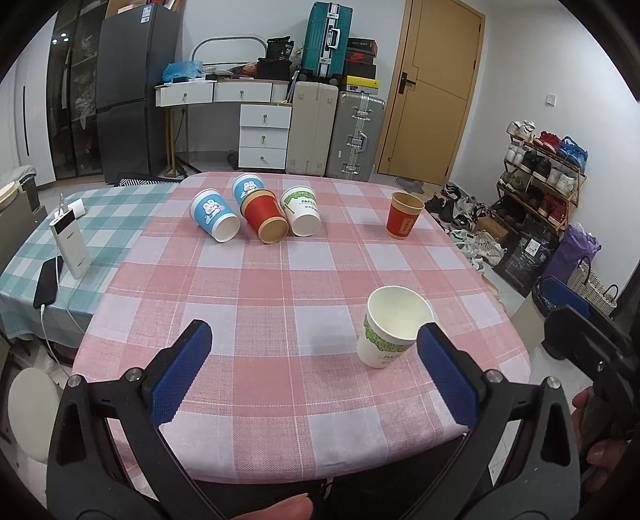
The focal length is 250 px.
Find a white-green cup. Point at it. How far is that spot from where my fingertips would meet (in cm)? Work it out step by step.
Where the fingertips would meet: at (314, 317), depth ≈ 13.1 cm
White-green cup: at (302, 212), depth ≈ 43.7 cm
Forward = object depth - fingertip depth = 43.7 - 13.1 = 30.6 cm
Right of the fingertips ≈ -2.1 cm
Down from the fingertips ≈ -10.7 cm
Straight-line distance = √(forward² + right² + down²) = √(30.6² + (-2.1)² + (-10.7)²) = 32.5 cm
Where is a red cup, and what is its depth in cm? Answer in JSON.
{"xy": [404, 216], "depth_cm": 47.6}
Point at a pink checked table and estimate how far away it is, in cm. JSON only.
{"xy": [280, 280], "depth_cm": 36.9}
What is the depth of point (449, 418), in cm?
21.4
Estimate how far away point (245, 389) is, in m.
0.227
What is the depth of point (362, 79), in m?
1.512
